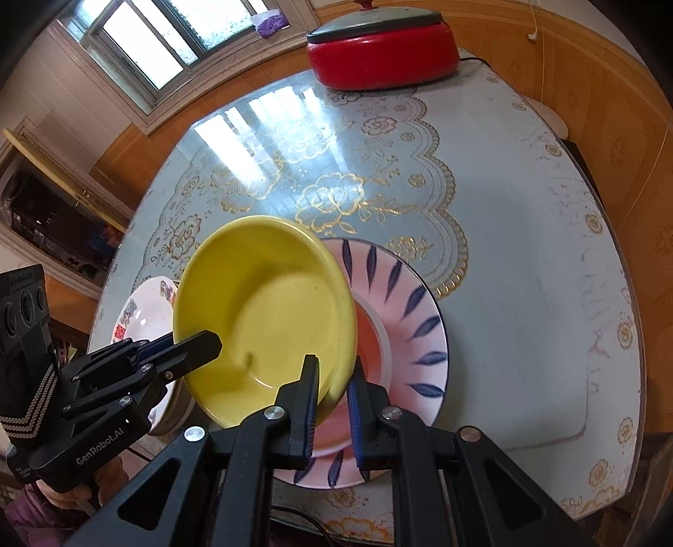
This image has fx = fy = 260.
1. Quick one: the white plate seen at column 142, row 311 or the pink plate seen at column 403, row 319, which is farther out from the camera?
The white plate.
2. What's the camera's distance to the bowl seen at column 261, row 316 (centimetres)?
Around 13.1 cm.
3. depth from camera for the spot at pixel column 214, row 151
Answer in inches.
Around 18.5 in.
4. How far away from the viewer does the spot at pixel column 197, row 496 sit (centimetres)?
Around 4.1 cm.
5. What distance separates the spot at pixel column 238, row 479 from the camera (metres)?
Around 0.046 m.
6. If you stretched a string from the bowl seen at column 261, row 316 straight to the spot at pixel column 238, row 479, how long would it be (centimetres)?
Around 9.2 cm.
